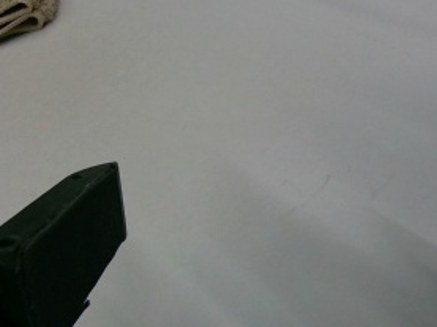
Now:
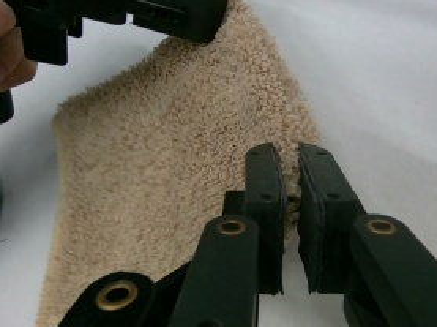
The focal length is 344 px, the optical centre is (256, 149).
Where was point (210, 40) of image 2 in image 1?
out of view
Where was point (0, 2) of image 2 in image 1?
out of view
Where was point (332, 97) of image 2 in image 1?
out of view
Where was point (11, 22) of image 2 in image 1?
out of view
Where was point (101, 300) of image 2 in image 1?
on the gripper
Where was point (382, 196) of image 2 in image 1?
[70, 10]
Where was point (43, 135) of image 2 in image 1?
out of view
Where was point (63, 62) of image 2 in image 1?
out of view
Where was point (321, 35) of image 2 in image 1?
out of view
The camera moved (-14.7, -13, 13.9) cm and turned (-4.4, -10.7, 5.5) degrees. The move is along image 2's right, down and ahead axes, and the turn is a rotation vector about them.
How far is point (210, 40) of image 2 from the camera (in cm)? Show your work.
Match in image 1: out of view, so can't triangulate
Depth by eye ≈ 16.3 cm
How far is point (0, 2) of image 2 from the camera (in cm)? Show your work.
Match in image 1: out of view, so can't triangulate
Depth by eye ≈ 11.8 cm
